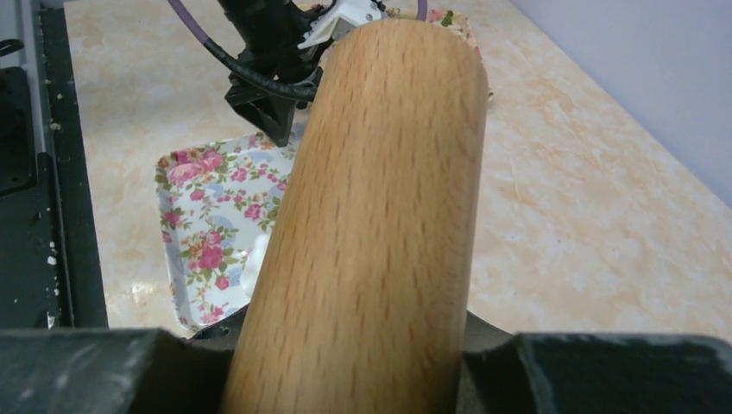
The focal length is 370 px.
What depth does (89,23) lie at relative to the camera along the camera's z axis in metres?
0.55

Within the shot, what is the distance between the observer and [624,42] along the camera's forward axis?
527mm

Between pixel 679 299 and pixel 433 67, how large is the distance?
46.4 cm

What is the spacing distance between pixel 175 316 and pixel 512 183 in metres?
0.40

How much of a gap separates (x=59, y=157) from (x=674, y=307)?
27.98 inches

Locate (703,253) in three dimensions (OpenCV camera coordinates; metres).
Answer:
(0.397, 0.051, 0.433)

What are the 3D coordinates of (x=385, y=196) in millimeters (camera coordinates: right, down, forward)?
(4, -3, 76)

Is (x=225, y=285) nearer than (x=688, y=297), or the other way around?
(x=225, y=285)

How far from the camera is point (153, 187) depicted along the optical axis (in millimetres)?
414

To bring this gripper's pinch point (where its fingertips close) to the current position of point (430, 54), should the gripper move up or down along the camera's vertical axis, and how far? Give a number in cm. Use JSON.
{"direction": "up", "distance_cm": 6.2}

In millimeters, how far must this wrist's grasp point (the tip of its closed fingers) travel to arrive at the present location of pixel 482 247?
296

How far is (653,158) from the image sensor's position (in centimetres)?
50.4

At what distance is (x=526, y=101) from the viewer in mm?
540

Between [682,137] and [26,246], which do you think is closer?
[26,246]

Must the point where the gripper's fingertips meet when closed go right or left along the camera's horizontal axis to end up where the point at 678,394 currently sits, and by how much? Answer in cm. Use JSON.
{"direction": "right", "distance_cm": 3.0}

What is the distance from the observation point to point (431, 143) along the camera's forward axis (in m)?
0.09

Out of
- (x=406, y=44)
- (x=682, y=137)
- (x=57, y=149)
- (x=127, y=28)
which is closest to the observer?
(x=406, y=44)

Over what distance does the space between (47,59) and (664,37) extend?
2.728 ft

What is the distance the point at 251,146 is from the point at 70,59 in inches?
12.12

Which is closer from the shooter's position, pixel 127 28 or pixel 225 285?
pixel 225 285

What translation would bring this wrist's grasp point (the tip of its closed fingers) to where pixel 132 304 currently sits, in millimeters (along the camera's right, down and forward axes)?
(-216, 69, 200)

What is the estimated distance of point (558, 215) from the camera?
17.42 inches

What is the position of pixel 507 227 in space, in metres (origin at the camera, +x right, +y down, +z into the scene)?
(0.163, 0.020, 0.428)

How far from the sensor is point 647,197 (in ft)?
1.54

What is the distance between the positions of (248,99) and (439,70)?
0.29m

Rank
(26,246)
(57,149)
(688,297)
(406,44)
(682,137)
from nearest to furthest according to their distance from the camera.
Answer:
(406,44) → (26,246) → (688,297) → (57,149) → (682,137)

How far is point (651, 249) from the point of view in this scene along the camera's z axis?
1.410 ft
